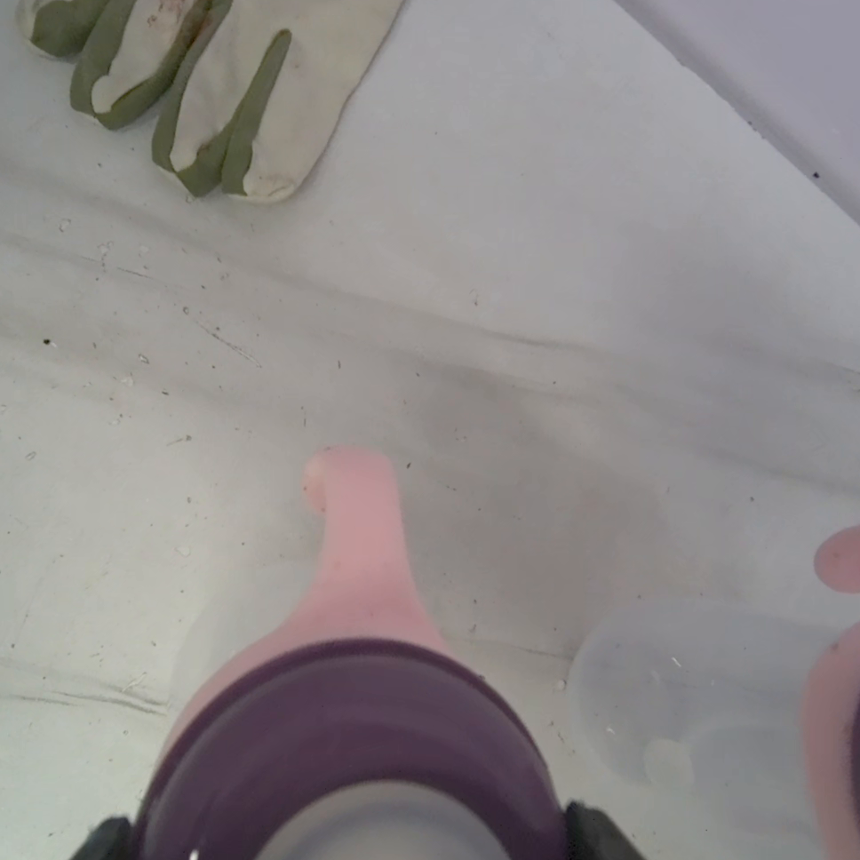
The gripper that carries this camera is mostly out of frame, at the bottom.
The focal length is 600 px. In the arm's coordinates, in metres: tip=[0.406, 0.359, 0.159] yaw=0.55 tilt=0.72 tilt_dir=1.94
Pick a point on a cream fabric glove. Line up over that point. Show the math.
Cream fabric glove: pixel (251, 59)
Spot straight below the gripper: (349, 848)
Error right in the image ≈ -0.027 m
Error up in the image ≈ 0.274 m
Image right, in the arm's axes = (cos(yaw), sin(yaw)) = (cos(0.55), sin(0.55)) = (0.853, 0.523)
Image up, in the arm's axes = (-sin(yaw), cos(yaw)) = (-0.523, 0.853)
Move = error right * image right + error up * image up = -0.027 * (0.853, 0.523) + 0.274 * (-0.523, 0.853) = (-0.166, 0.220) m
New position = tip + move = (0.406, 0.359) + (-0.166, 0.220) = (0.240, 0.579) m
Distance to move = sqrt((-0.166)^2 + 0.220^2) = 0.276 m
Lined up to begin with (within 0.02 m)? 0.276 >= 0.02, so no
